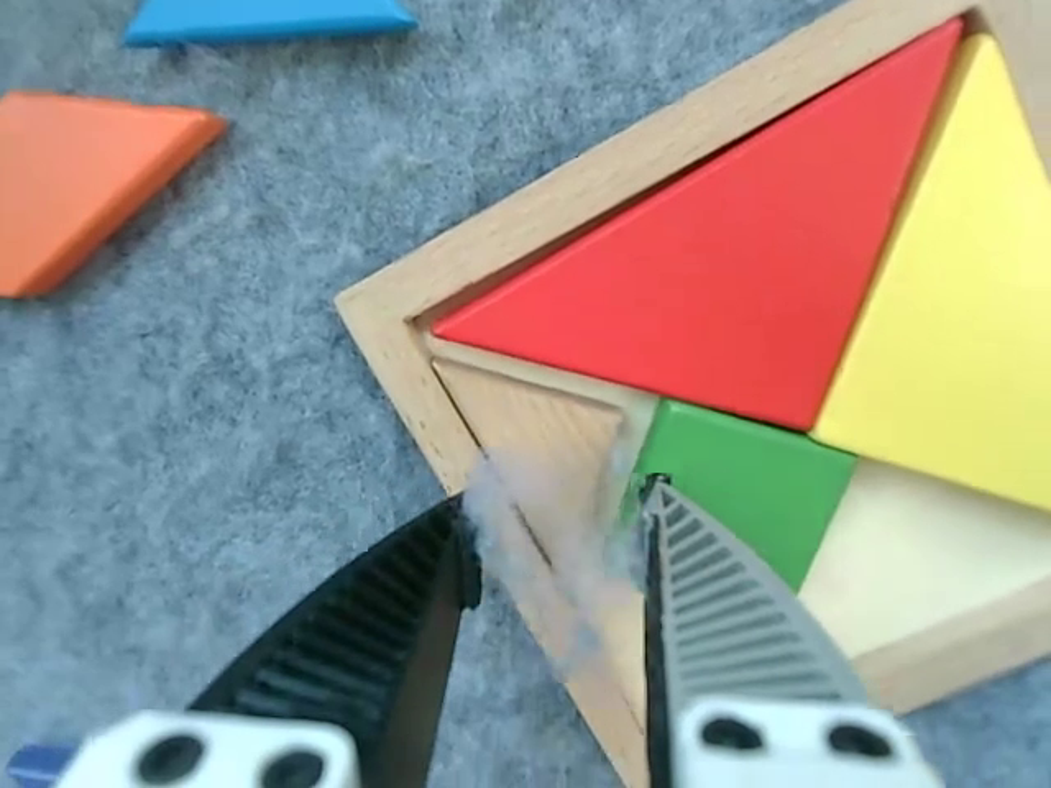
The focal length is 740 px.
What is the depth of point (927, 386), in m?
0.124
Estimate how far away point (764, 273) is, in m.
0.121
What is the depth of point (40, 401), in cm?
14.3
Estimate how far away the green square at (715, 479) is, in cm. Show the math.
Actual size ~ 3.5 cm
Edge pixels: (642, 450), (828, 524)
Size in the image = sqrt((828 - 642)**2 + (524 - 450)**2) = 200 px
Distance from the camera = focal length * actual size / size in the image = 740 * 3.5 / 200 = 12.9 cm
